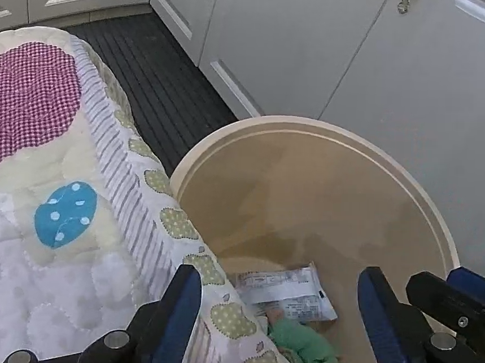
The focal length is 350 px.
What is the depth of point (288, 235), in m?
0.455
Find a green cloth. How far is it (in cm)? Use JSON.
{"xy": [307, 348], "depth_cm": 37.7}
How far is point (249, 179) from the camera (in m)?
0.353
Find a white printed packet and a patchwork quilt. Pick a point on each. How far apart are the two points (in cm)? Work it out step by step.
White printed packet: at (283, 296), depth: about 43.7 cm
Patchwork quilt: at (1, 172), depth: about 13.5 cm
Offset across the image: about 20.6 cm
Depth offset = 43.7 - 13.5 = 30.2 cm
Total distance = sqrt(offset across the image^2 + depth offset^2) = sqrt(20.6^2 + 30.2^2) = 36.6 cm
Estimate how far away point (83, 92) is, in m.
0.182
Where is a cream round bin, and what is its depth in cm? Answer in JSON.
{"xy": [311, 123], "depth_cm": 34.1}
